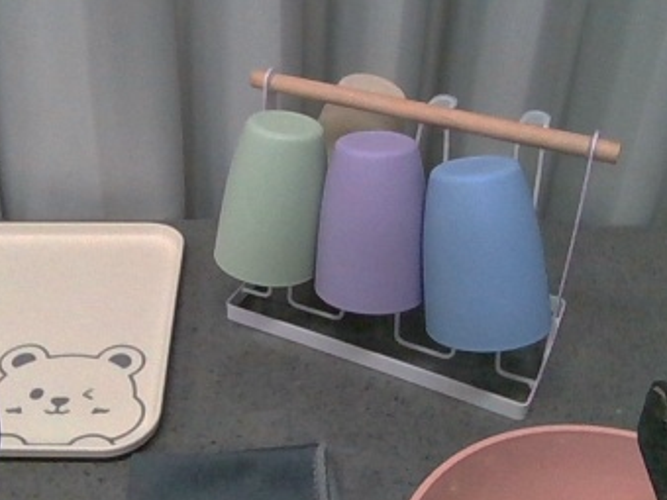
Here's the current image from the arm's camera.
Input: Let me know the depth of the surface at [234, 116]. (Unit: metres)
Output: 0.698 meters
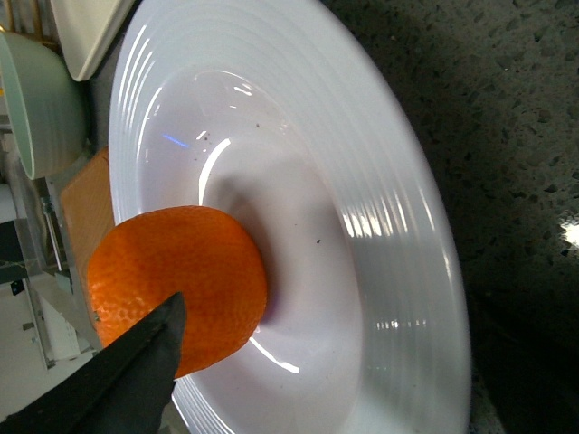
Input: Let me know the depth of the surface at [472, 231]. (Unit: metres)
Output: 0.096 meters
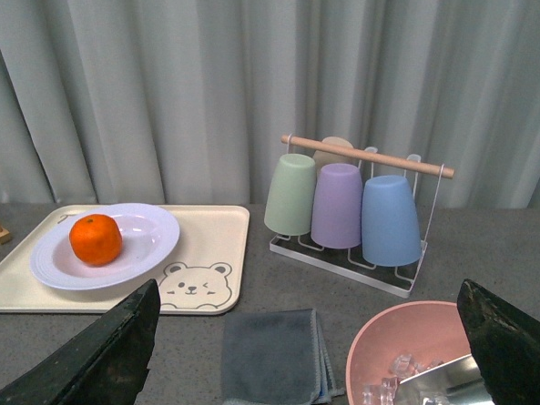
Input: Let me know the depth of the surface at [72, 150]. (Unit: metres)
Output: 0.690 meters
